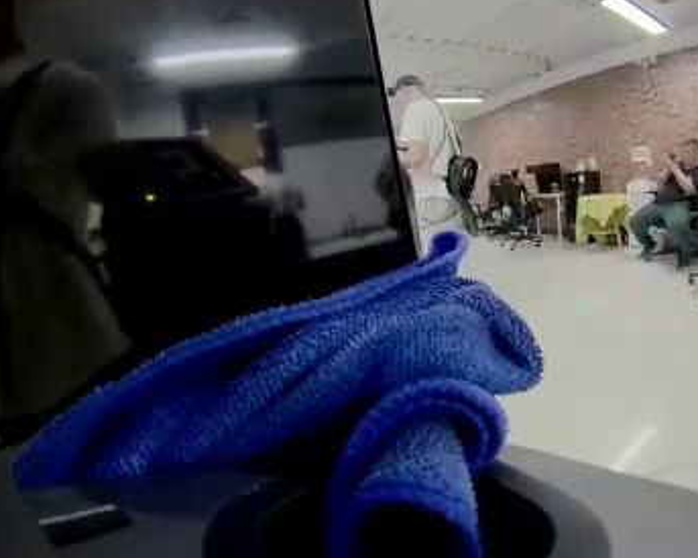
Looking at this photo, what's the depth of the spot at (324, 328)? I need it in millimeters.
84 mm.
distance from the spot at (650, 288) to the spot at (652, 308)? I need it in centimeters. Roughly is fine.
44 cm.
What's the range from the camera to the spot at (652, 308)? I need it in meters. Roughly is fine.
1.65 m.
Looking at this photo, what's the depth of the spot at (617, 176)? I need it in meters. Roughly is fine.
3.17 m.
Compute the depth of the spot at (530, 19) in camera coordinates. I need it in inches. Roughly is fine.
93 in.
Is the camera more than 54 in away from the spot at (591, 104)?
Yes.
